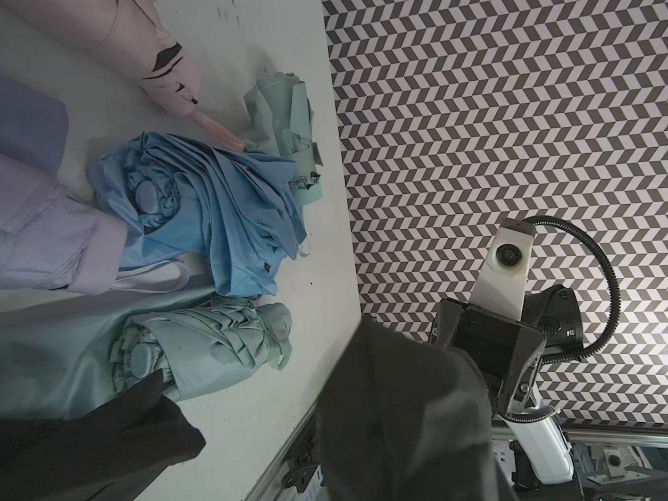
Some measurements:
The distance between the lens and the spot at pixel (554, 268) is 61.5 centimetres.
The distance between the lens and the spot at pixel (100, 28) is 25.8 centimetres.
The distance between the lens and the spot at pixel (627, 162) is 51.5 centimetres.
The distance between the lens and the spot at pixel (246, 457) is 40.7 centimetres.
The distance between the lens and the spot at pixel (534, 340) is 21.9 centimetres.
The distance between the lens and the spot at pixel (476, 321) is 25.3 centimetres.
